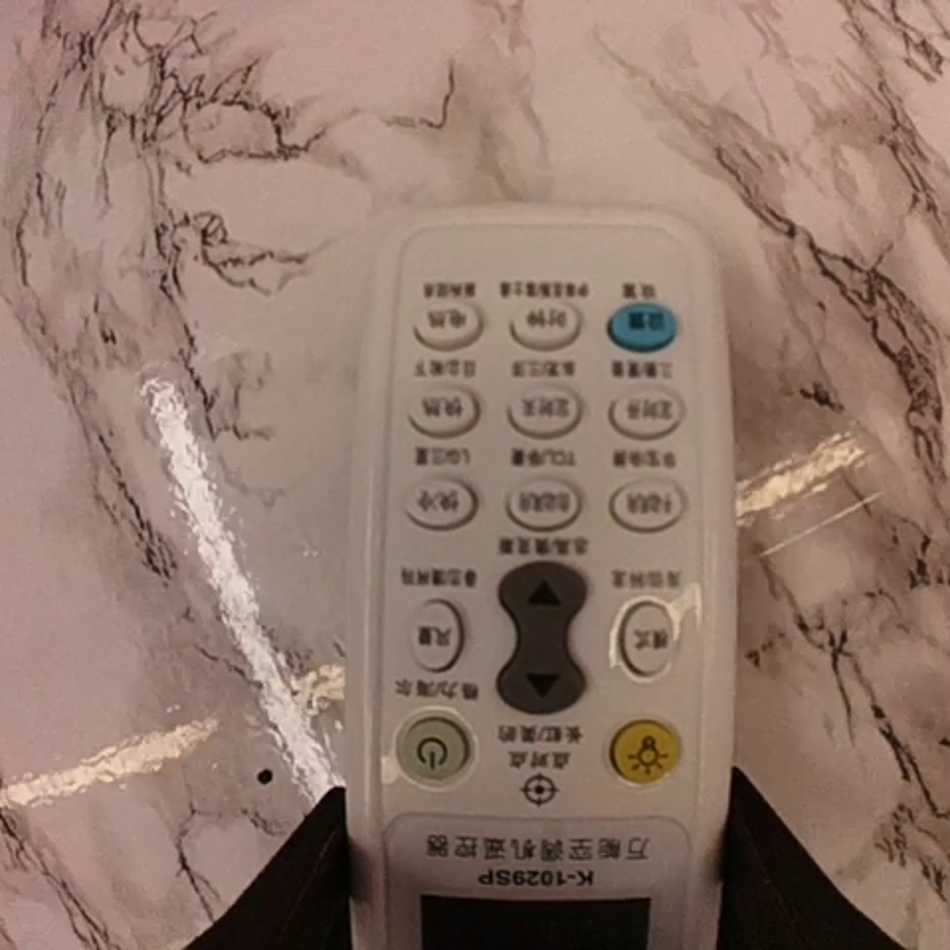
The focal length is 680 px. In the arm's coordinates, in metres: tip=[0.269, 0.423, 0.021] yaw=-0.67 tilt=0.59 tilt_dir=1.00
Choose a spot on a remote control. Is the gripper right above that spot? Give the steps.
Remote control: at (545, 555)
Where the gripper would land: (529, 811)
Offset right in the image ~ 0.004 m
Offset up in the image ~ 0.039 m
Image right, in the arm's axes = (cos(yaw), sin(yaw)) = (cos(-0.67), sin(-0.67)) = (0.784, -0.621)
Image up, in the arm's axes = (-sin(yaw), cos(yaw)) = (0.621, 0.784)
Move = offset right * image right + offset up * image up = 0.004 * (0.784, -0.621) + 0.039 * (0.621, 0.784) = (0.027, 0.028) m
Target = tip + move = (0.269, 0.423) + (0.027, 0.028) = (0.296, 0.451) m
Length of the move = sqrt(0.027**2 + 0.028**2) = 0.039 m
Lined up (within 0.02 m)? 0.039 >= 0.02, so no
